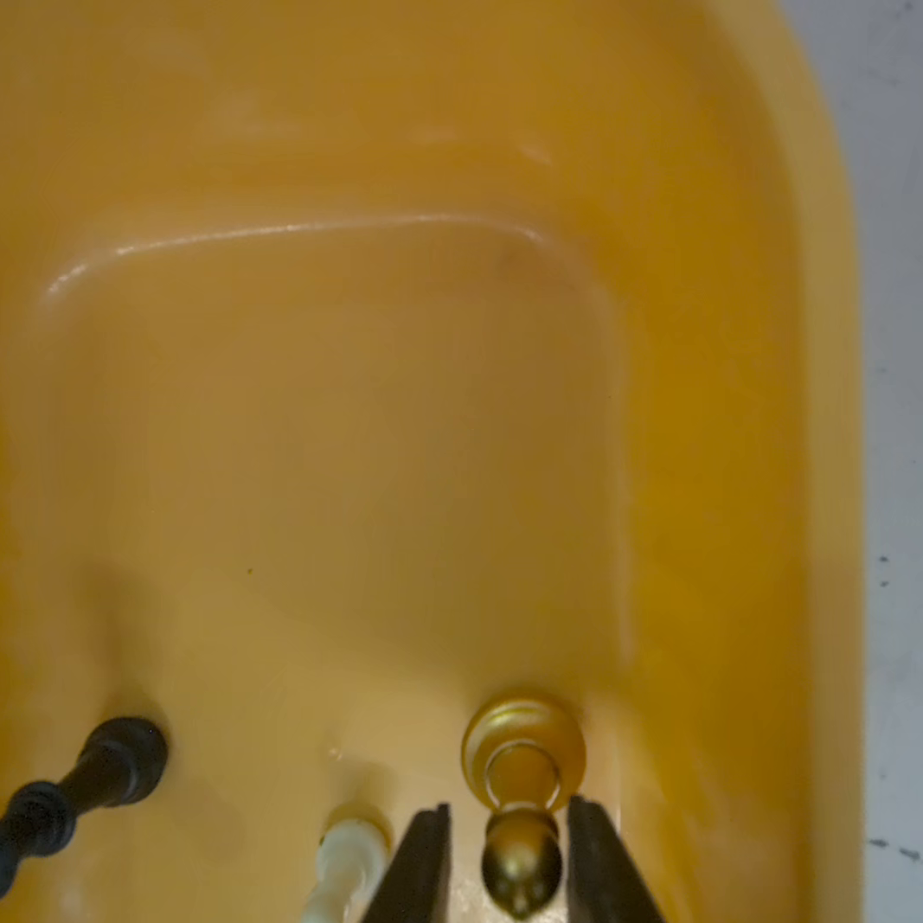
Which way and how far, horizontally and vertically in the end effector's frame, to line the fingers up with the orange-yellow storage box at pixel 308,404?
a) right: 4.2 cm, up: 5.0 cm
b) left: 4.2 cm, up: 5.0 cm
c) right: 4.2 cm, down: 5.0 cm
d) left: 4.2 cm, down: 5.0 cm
b)

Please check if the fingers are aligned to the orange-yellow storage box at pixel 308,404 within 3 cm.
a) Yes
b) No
b)

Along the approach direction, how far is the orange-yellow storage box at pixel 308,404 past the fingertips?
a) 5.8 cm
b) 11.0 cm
a)

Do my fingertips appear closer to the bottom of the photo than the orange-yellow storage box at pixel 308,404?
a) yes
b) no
a)

